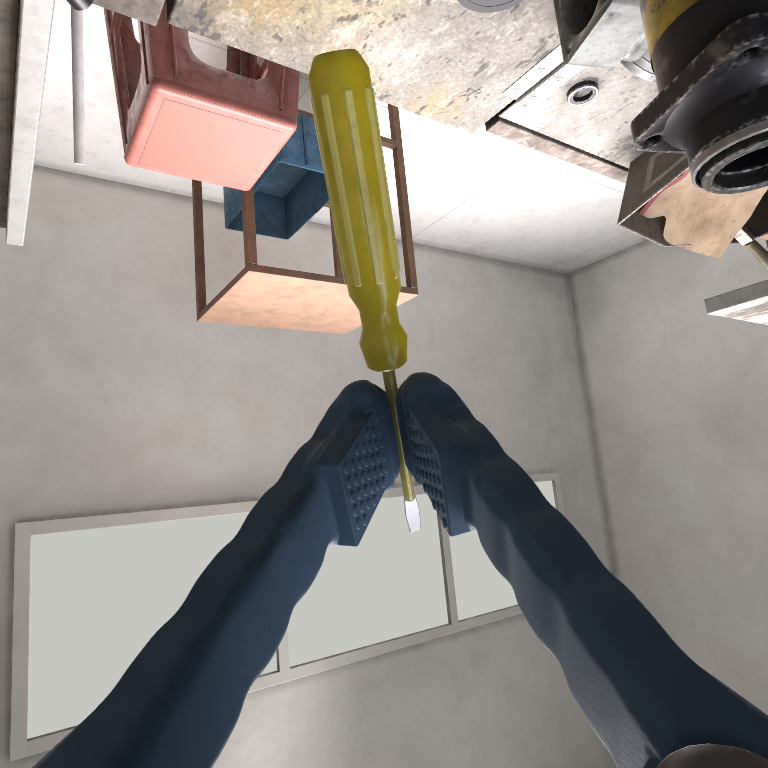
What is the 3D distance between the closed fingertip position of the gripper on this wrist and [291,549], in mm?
64

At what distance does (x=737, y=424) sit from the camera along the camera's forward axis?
2.69 meters

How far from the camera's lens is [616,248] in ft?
10.42

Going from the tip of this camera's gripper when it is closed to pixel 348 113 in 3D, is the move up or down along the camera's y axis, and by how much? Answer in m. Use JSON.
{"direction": "up", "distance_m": 0.073}

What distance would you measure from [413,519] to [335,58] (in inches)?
5.13

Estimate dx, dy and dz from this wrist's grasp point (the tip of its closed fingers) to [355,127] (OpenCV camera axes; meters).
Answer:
(-0.011, -0.071, -0.044)

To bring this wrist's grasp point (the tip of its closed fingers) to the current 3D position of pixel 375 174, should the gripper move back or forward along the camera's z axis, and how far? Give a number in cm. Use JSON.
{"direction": "back", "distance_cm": 3.8}

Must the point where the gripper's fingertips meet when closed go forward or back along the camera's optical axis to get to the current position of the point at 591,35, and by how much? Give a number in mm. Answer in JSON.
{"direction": "forward", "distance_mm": 226}

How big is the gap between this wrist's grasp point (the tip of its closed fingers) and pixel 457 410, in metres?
0.03

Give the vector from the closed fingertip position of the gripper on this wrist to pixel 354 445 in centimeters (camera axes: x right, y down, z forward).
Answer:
(-1.2, 0.4, -3.2)

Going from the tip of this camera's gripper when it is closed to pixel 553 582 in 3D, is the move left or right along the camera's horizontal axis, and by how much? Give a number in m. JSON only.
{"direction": "right", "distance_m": 0.024}

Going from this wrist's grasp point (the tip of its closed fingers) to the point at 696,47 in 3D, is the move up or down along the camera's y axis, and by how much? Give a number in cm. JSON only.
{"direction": "up", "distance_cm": 13.5}

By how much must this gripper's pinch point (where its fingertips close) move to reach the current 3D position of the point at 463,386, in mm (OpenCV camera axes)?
(388, 1, 2667)

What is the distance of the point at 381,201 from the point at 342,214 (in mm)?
10

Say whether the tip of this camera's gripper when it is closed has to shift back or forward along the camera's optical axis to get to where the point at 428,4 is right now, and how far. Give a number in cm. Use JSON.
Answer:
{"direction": "forward", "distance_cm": 28.8}

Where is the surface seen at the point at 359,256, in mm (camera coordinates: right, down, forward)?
(-6, -32, 144)

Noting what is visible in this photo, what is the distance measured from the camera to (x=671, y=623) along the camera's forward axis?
2.93 meters

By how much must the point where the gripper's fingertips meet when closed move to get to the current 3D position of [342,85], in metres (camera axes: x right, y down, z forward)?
(-0.014, -0.079, -0.048)

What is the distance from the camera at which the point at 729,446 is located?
2.72 m
